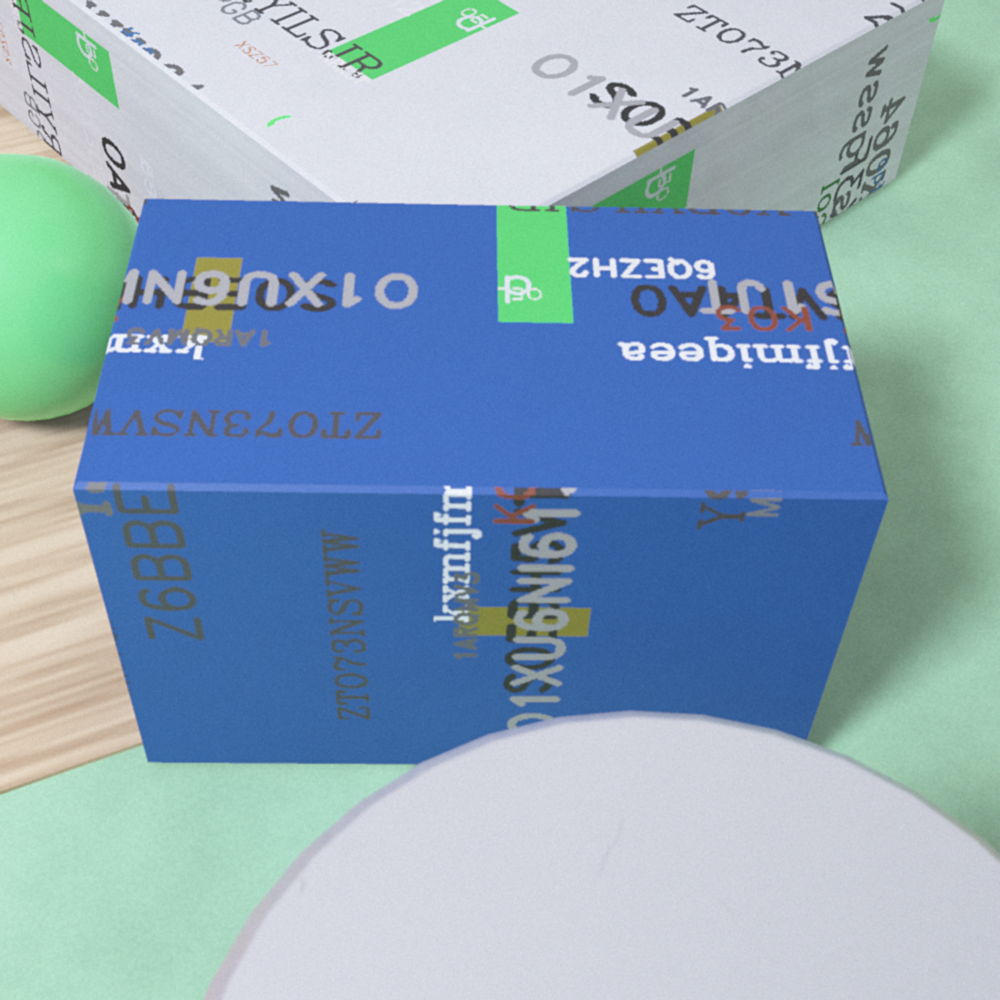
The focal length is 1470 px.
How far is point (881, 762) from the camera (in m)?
0.28
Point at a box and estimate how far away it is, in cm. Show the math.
Pixel: (471, 473)
Edge pixels: (75, 479), (887, 494)
Apparent size = √((887 − 75)² + (494 − 479)²) = 812 px
Physical size ≈ 12.0 cm
Distance from the camera = focal length × physical size / apparent size = 1470 × 12.0 / 812 = 21.7 cm
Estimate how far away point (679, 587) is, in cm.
23.5
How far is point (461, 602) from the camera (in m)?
0.24
